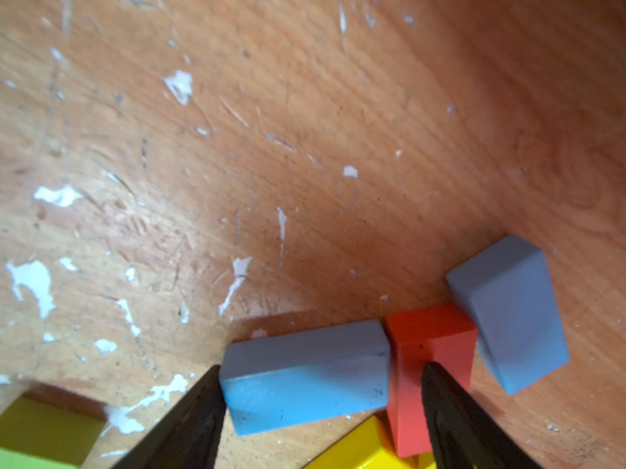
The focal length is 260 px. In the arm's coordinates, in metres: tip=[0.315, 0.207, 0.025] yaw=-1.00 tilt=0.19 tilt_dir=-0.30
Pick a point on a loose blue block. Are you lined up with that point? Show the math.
Loose blue block: pixel (303, 378)
Going straight down, the gripper lands at: (327, 378)
Gap right in the picture ~ -0.009 m
Gap up in the picture ~ 0.006 m
Picture right, in the arm's axes = (cos(yaw), sin(yaw)) = (cos(-1.00), sin(-1.00)) = (0.540, -0.841)
Picture up, in the arm's axes = (-sin(yaw), cos(yaw)) = (0.841, 0.540)
Move = gap right * picture right + gap up * picture up = -0.009 * (0.540, -0.841) + 0.006 * (0.841, 0.540) = (0.000, 0.011) m
New position = tip + move = (0.315, 0.207) + (0.000, 0.011) = (0.315, 0.218) m
Distance to move = sqrt(0.000**2 + 0.011**2) = 0.011 m
Lined up (within 0.02 m)? 0.011 < 0.02, so yes
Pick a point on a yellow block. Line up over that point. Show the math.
Yellow block: pixel (365, 446)
Going straight down, the gripper lands at: (327, 378)
Gap right in the picture ~ 0.017 m
Gap up in the picture ~ -0.043 m
Picture right, in the arm's axes = (cos(yaw), sin(yaw)) = (cos(-1.00), sin(-1.00)) = (0.540, -0.841)
Picture up, in the arm's axes = (-sin(yaw), cos(yaw)) = (0.841, 0.540)
Move = gap right * picture right + gap up * picture up = 0.017 * (0.540, -0.841) + (-0.043) * (0.841, 0.540) = (-0.027, -0.038) m
New position = tip + move = (0.315, 0.207) + (-0.027, -0.038) = (0.288, 0.169) m
Distance to move = sqrt((-0.027)**2 + (-0.038)**2) = 0.047 m
Lined up already (within 0.02 m)? 0.047 >= 0.02, so no
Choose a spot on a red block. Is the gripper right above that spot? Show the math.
Red block: pixel (429, 333)
Going straight down, the gripper lands at: (327, 378)
Gap right in the picture ~ 0.036 m
Gap up in the picture ~ 0.016 m
Picture right, in the arm's axes = (cos(yaw), sin(yaw)) = (cos(-1.00), sin(-1.00)) = (0.540, -0.841)
Picture up, in the arm's axes = (-sin(yaw), cos(yaw)) = (0.841, 0.540)
Move = gap right * picture right + gap up * picture up = 0.036 * (0.540, -0.841) + 0.016 * (0.841, 0.540) = (0.033, -0.022) m
New position = tip + move = (0.315, 0.207) + (0.033, -0.022) = (0.348, 0.185) m
Distance to move = sqrt(0.033**2 + (-0.022)**2) = 0.040 m
Lined up (within 0.02 m)? 0.040 >= 0.02, so no
